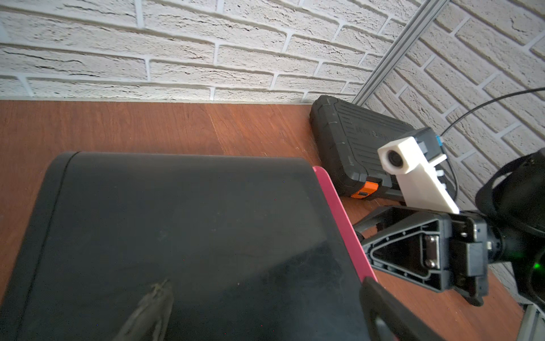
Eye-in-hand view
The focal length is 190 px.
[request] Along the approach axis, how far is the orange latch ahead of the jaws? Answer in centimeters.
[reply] 29.2 centimetres
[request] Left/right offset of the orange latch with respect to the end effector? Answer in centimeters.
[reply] right: 20.9 centimetres
